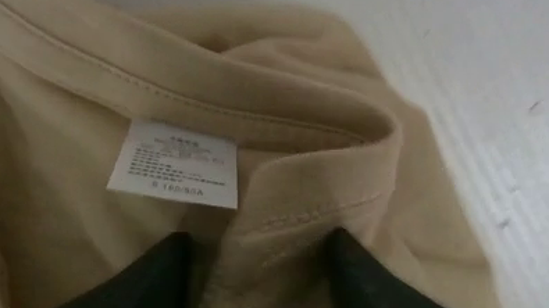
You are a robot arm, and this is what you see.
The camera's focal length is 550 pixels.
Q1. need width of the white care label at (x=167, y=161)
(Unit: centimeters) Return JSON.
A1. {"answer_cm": 3.1}

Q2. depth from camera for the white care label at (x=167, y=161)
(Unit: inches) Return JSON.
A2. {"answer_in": 5.7}

